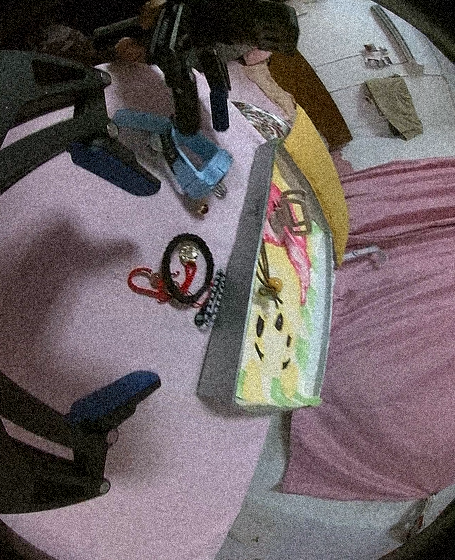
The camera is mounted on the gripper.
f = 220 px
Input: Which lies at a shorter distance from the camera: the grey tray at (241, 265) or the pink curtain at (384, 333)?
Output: grey tray
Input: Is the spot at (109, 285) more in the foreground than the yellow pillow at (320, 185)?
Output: Yes.
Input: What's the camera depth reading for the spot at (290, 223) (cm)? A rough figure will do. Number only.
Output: 29
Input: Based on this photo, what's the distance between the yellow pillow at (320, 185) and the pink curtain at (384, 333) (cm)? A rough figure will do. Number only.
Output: 92
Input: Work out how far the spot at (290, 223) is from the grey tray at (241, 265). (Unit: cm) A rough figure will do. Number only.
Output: 15
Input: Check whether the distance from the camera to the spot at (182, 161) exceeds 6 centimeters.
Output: Yes.
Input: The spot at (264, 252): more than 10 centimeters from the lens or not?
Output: Yes.
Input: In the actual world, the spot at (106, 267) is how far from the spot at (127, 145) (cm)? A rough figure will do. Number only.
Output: 10
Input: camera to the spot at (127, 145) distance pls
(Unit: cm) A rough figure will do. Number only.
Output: 14
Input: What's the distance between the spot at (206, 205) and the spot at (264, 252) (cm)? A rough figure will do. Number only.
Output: 10
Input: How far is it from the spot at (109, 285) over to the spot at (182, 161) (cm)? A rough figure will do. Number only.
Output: 11
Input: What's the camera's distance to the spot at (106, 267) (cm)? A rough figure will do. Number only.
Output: 13
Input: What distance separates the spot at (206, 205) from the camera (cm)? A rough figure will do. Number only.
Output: 19
